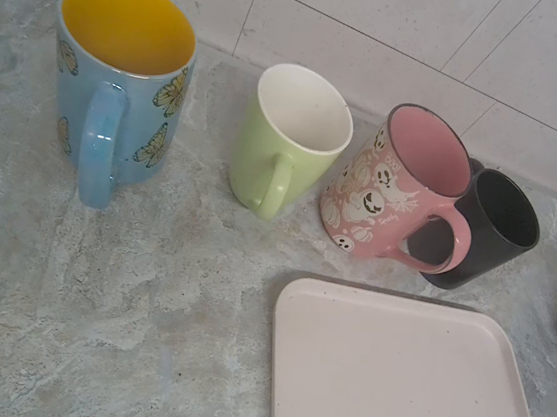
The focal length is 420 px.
[request] Turn this photo 90° to the right: does the blue butterfly mug seen at (128, 40) end up above or below the pink mug seen at (403, 181)?
(A) above (B) below
[reply] A
[request] Suppose a caption reads 'the pink mug seen at (403, 181) appears on the right side of the black mug seen at (491, 188)'. Is the caption correct?
(A) no (B) yes
[reply] A
[request] Which side should I shove the blue butterfly mug seen at (128, 40) from, right or left, so it slides out of the frame across the more distant side edge?
(A) left (B) right
[reply] A
[request] With x set to the black mug seen at (491, 188)'s center column, would img[:, :x] contain the light green mug seen at (303, 128)'s center?
(A) no (B) yes
[reply] B
[request] If someone viewed this photo upside down, would the blue butterfly mug seen at (128, 40) look higher than the light green mug seen at (303, 128) to them?
(A) no (B) yes
[reply] A
